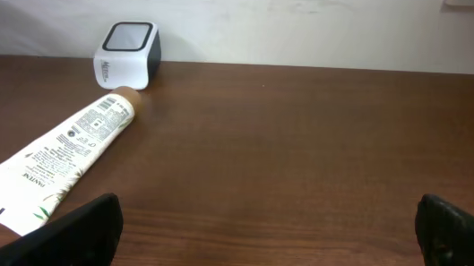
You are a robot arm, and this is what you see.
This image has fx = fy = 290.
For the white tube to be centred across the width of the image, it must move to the right.
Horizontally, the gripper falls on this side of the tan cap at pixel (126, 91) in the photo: right
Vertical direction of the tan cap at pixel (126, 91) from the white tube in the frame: up
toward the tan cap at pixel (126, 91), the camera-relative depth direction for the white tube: farther
